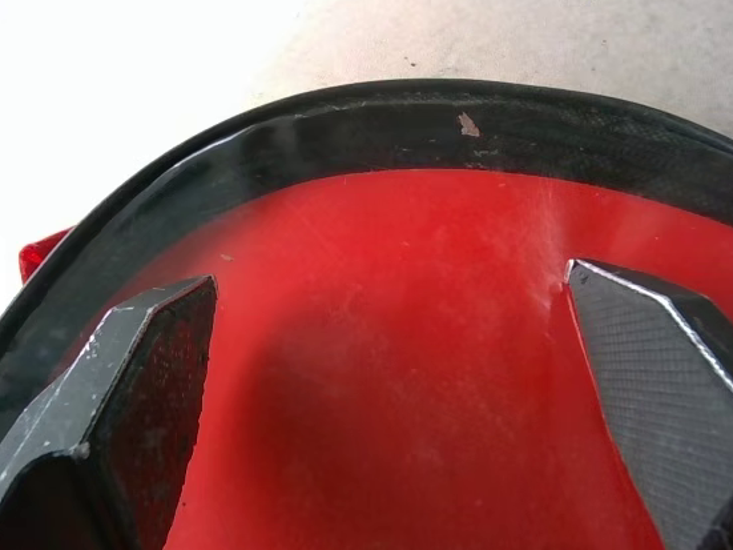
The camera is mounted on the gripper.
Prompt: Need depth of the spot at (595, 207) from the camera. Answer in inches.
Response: 4.4 in

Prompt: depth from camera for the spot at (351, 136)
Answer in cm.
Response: 12.2 cm

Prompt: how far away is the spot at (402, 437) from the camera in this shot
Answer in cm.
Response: 9.6 cm

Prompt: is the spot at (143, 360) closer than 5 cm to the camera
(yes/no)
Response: No

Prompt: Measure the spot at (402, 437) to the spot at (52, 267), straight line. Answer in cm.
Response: 8.4 cm

